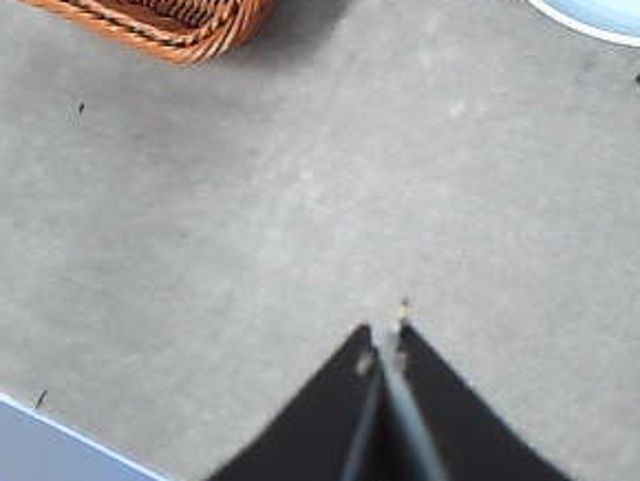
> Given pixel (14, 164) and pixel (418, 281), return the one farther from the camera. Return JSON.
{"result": "pixel (14, 164)"}
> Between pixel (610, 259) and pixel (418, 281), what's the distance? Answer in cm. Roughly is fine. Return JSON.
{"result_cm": 9}
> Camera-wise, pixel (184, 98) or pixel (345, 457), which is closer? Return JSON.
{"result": "pixel (345, 457)"}
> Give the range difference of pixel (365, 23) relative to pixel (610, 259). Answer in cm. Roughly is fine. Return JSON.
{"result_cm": 8}
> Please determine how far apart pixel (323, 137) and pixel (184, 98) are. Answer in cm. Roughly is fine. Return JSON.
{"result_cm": 9}
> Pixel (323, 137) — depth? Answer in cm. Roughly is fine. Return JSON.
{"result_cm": 50}
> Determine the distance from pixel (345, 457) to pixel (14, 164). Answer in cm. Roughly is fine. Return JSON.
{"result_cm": 50}
